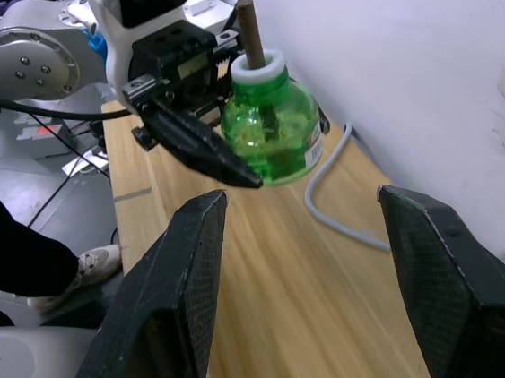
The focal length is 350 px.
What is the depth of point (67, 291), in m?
0.999
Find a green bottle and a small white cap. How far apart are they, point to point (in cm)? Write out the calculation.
Green bottle: pixel (271, 120), depth ~ 15.2 cm
Small white cap: pixel (243, 75), depth ~ 14.1 cm
Gap in the image plane ~ 2.0 cm
Depth gap = 15.2 - 14.1 = 1.1 cm
Straight-line distance = sqrt(gap in the image plane**2 + depth gap**2) = sqrt(2.0**2 + 1.1**2) = 2.3 cm
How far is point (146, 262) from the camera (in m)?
0.066
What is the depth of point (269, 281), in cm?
33.0
